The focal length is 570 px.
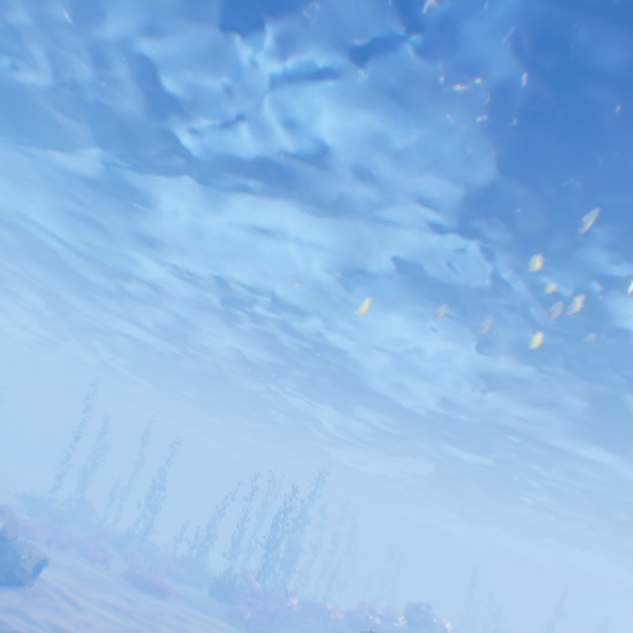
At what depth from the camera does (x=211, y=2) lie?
465 inches

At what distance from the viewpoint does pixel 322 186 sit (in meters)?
15.8

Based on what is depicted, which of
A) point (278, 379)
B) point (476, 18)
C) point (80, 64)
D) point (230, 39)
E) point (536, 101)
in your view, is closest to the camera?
point (476, 18)

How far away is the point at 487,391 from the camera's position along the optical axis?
2445 centimetres

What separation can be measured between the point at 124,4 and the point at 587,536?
45.3m

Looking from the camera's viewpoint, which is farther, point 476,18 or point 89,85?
point 89,85

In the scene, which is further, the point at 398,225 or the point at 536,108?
the point at 398,225

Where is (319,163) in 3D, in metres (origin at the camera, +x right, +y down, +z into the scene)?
(-0.06, -3.63, 14.98)

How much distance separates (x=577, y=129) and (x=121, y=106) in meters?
10.8

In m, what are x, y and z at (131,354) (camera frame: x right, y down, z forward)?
(-14.35, 3.05, 42.24)

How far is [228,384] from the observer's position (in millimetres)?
39806

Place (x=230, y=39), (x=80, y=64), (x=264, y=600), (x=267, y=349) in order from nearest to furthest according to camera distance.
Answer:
1. (x=230, y=39)
2. (x=80, y=64)
3. (x=264, y=600)
4. (x=267, y=349)

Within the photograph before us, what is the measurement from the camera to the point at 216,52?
12856 millimetres

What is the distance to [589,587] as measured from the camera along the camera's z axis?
2739 inches

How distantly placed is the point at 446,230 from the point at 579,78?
5240 mm

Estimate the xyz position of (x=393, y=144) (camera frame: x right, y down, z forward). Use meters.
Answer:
(1.56, -3.63, 13.58)

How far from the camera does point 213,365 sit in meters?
36.4

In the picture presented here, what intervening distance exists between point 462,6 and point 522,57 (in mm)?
1360

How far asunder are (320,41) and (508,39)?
10.9 feet

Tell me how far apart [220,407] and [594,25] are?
141ft

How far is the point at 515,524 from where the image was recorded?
4907 cm

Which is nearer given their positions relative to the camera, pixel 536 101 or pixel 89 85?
pixel 536 101

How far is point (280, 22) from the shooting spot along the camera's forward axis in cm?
1172
